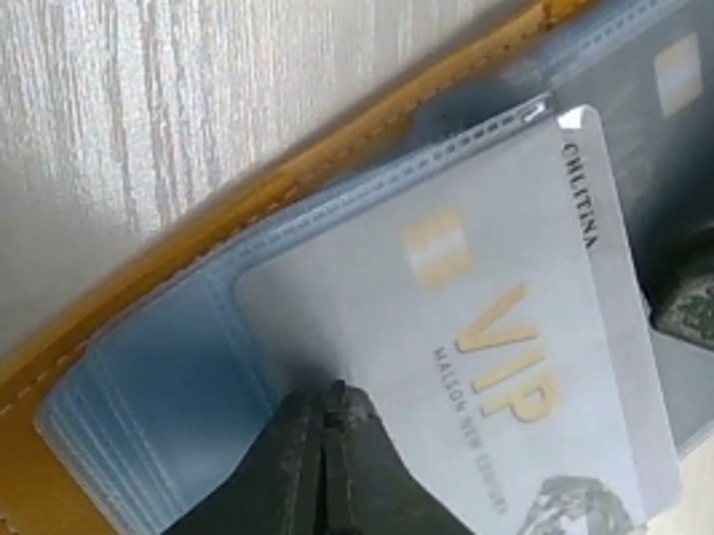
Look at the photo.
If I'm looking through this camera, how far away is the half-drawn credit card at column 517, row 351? 160mm.
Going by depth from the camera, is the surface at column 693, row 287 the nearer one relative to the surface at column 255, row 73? No.
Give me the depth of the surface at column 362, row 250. 140mm.
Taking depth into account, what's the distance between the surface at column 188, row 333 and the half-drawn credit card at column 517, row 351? 53mm.
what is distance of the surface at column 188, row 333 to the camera 133mm.
